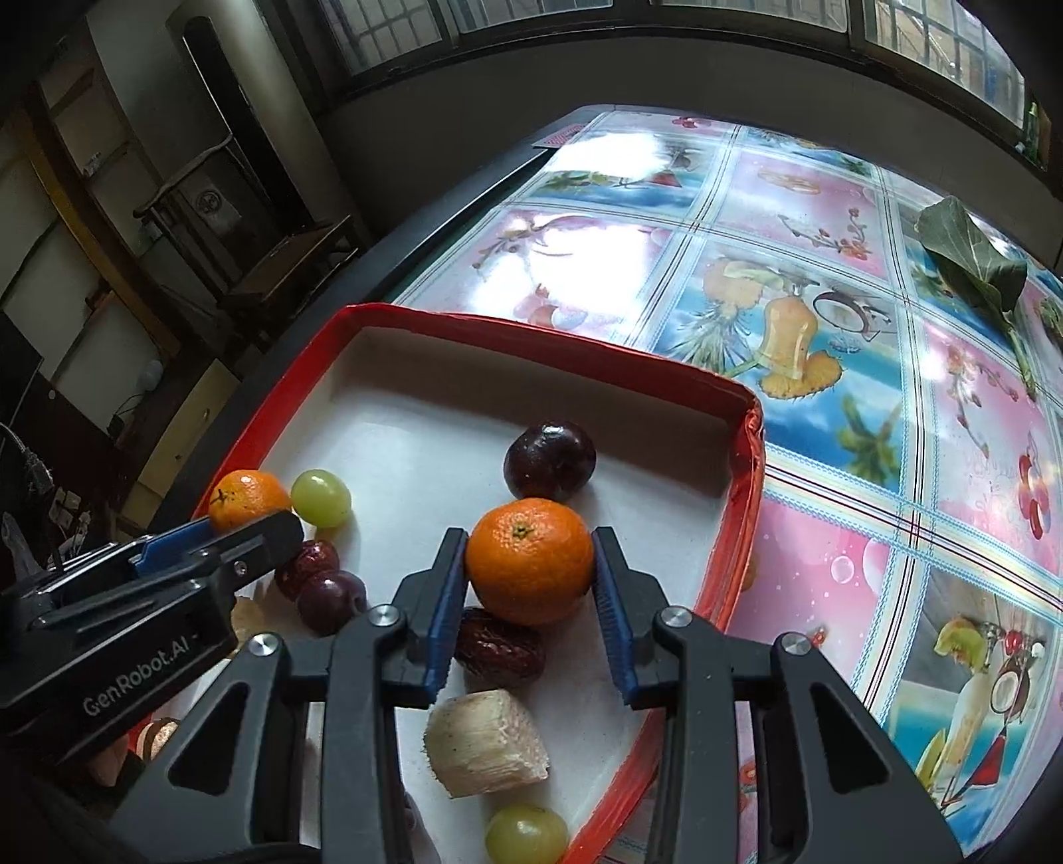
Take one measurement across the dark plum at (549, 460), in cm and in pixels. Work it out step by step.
Physical span ≈ 3.0 cm
Opposite edges: (505, 456), (595, 465)
Span in the image = √((595 - 505)² + (465 - 456)²) = 90 px
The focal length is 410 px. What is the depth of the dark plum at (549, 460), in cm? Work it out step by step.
Depth = focal length · physical span / span in the image = 410 · 3.0 / 90 = 13.7 cm
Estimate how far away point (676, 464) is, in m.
0.14
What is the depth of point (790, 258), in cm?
18.7
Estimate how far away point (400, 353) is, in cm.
19.3
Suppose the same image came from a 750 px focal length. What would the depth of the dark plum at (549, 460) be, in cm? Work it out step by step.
Depth = focal length · physical span / span in the image = 750 · 3.0 / 90 = 25.0 cm
